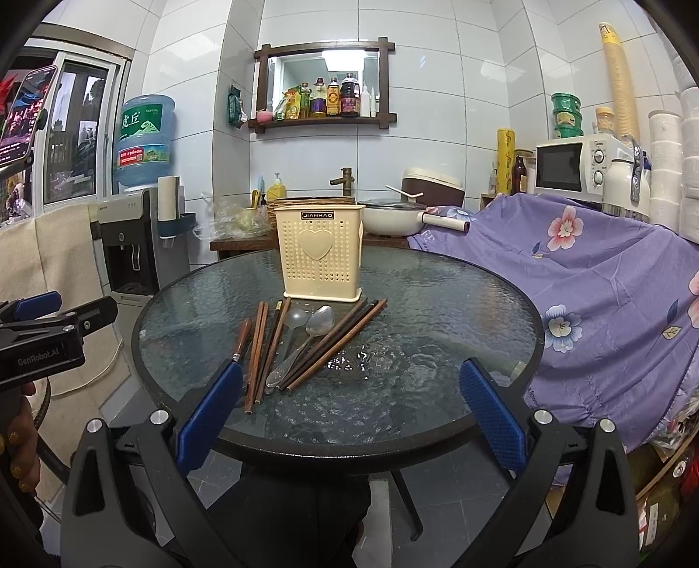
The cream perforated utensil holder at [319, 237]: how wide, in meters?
Roughly 0.134 m.
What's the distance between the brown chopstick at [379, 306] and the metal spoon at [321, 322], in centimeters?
Roughly 11.3 cm.
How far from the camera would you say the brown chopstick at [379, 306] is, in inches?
Roughly 16.7 in.
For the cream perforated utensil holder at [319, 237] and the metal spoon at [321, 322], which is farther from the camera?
The cream perforated utensil holder.
